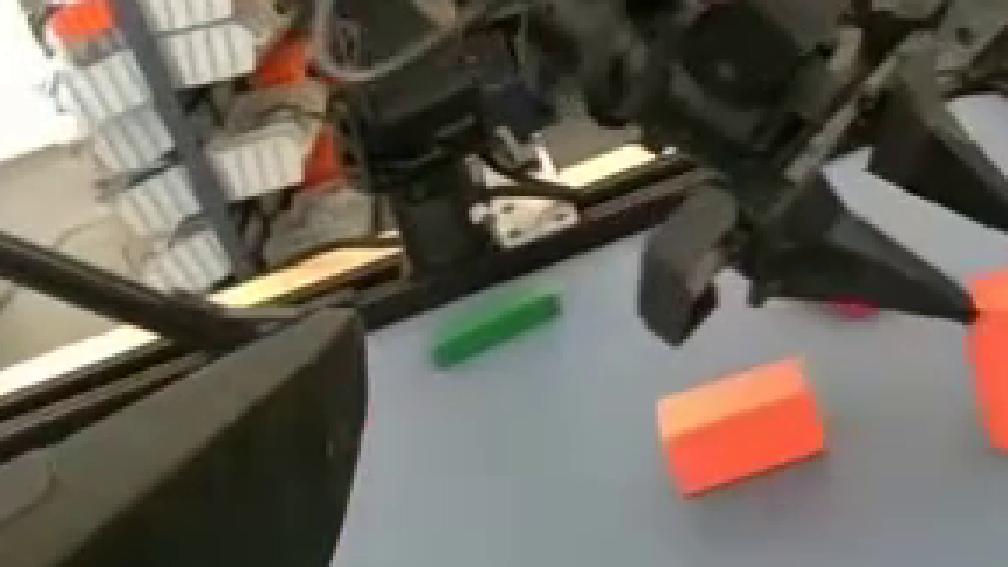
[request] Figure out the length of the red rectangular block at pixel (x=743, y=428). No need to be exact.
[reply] 6 centimetres
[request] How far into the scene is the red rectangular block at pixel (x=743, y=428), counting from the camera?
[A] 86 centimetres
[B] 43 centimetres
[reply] B
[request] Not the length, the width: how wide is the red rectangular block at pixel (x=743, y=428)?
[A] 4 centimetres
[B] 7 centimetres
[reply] A
